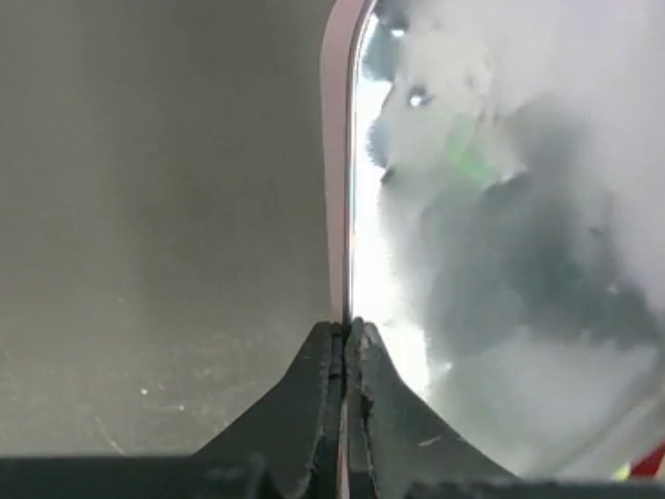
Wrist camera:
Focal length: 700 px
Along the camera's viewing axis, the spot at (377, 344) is 13.0 cm out.
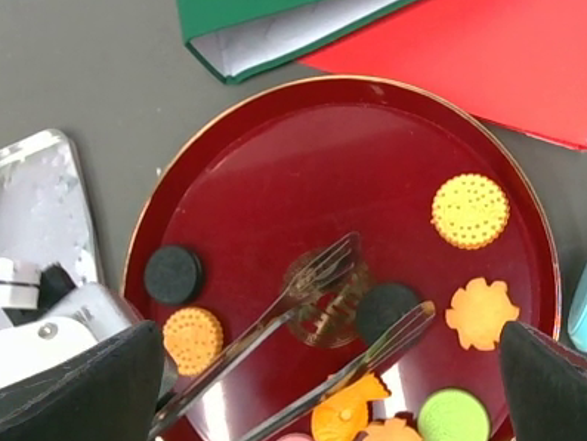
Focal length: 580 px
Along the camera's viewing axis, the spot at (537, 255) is 34.8 cm out.
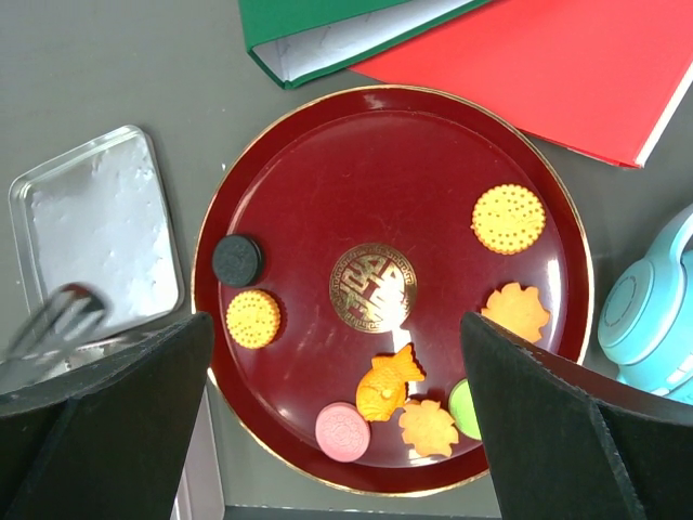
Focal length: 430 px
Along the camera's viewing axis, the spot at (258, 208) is 36.4 cm out.
